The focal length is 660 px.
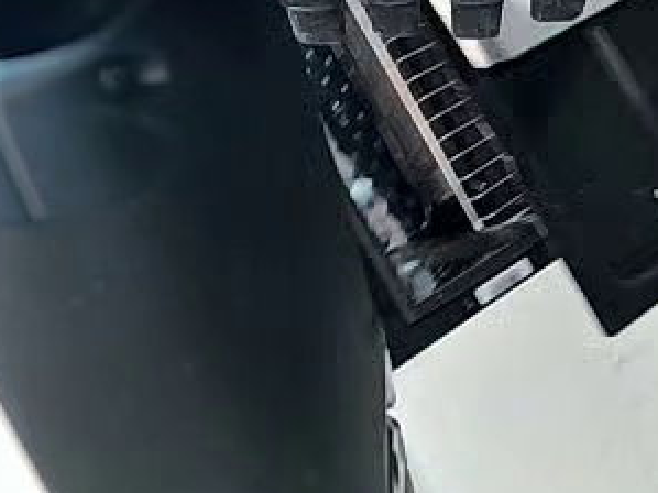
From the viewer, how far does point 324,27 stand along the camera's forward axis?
5.21 inches

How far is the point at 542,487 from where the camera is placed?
55.0cm

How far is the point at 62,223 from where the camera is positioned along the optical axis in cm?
4.7

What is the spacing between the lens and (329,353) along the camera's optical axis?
65 millimetres

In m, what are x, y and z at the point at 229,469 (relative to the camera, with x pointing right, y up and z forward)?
(-0.008, -0.018, 0.060)

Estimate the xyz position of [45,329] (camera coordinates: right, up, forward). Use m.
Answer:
(-0.020, -0.005, 0.051)

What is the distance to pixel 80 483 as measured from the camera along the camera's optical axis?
0.196 feet

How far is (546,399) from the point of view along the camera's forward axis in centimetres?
55.7

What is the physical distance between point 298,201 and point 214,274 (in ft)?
0.035

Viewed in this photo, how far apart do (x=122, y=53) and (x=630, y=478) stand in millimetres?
617

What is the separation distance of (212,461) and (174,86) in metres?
0.030

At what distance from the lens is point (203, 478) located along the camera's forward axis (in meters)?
0.060

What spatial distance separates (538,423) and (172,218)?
0.556m

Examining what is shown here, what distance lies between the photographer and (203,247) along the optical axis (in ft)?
0.171

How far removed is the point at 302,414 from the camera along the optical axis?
0.206 feet

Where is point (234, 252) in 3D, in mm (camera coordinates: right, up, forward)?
(-7, 0, 54)

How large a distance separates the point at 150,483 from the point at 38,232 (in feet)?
0.078
